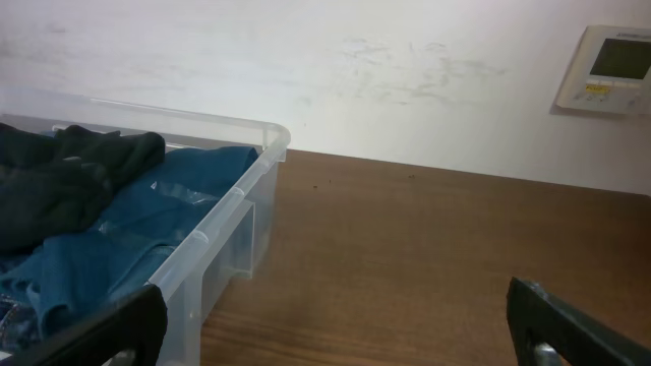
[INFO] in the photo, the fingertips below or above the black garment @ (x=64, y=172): below
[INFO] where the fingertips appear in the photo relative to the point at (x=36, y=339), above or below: above
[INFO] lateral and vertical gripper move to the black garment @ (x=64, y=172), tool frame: 19.6 cm left, then 2.5 cm down
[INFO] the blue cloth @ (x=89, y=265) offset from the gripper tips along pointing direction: 9.1 cm
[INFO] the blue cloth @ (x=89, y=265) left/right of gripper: left
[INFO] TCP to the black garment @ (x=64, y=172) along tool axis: 15.4 cm
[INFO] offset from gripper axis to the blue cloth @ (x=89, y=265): 14.7 cm left, then 6.2 cm down
